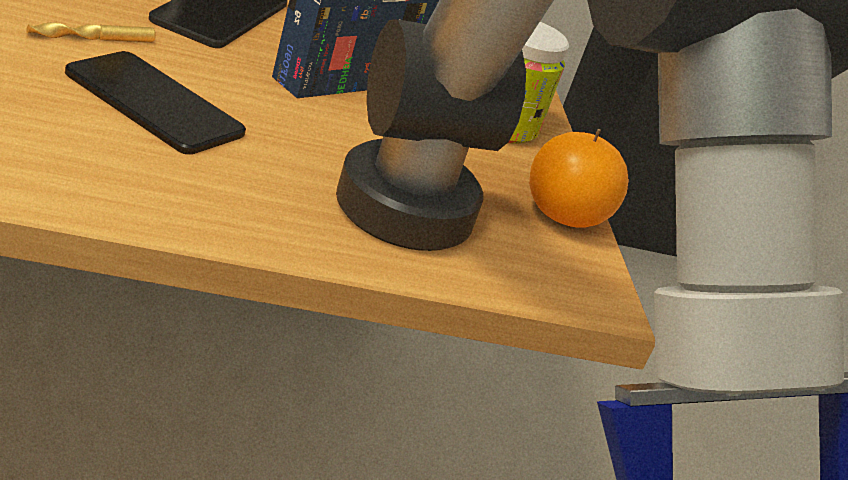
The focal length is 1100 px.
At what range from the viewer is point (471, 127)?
0.76 metres

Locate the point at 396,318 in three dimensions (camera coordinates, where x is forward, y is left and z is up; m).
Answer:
(0.757, 0.019, -0.054)

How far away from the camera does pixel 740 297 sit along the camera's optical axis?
1.282 feet

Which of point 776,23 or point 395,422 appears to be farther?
point 395,422

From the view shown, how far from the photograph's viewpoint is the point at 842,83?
365.8 centimetres

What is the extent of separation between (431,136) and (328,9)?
204 millimetres

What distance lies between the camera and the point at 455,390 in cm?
174.8

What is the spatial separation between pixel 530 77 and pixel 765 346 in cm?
58.2

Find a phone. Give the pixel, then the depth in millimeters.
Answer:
(156,102), 851 millimeters

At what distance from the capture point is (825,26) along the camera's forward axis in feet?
1.30

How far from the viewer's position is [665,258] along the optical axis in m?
2.31

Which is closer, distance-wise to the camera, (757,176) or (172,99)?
(757,176)

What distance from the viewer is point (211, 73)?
936mm

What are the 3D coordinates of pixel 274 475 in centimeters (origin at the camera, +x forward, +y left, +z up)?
(148.9, 20.3, -32.0)

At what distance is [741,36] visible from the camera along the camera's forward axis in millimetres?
389

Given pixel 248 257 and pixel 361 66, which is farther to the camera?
pixel 361 66

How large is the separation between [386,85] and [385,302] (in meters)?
0.15

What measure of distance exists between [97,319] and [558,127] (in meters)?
0.90
